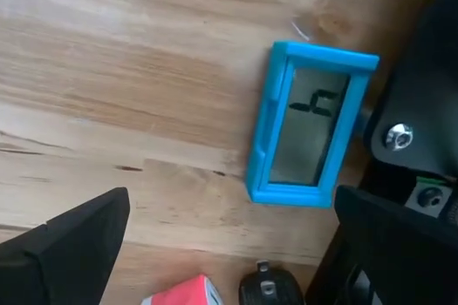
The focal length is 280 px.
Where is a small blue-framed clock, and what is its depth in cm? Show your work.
Pixel: (306, 122)
Endpoints: (294, 206), (326, 46)
Span in pixels = sqrt((326 - 294)^2 + (206 - 46)^2) = 163 px
Actual span ≈ 6.4 cm
Distance from the camera = focal length * actual span / span in pixels = 280 * 6.4 / 163 = 11.0 cm
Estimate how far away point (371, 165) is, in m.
0.13
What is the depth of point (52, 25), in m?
0.10
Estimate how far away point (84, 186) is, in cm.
12.2
